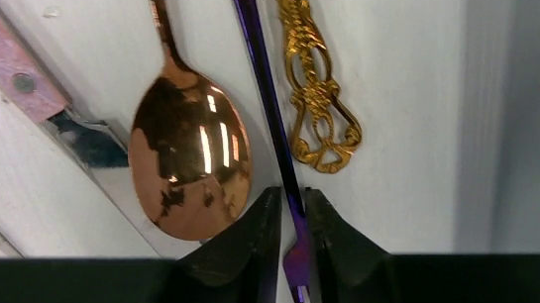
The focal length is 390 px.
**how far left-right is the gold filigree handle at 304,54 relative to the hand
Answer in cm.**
right: 0.4 centimetres

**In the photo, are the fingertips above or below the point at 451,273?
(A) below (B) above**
B

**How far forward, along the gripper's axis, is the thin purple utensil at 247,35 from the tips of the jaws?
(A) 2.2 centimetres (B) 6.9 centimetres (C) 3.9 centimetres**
A

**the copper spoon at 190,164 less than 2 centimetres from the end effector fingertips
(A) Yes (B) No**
B

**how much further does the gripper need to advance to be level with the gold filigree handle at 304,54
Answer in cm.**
1.9 centimetres

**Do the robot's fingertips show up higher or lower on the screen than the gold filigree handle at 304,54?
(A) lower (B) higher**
A

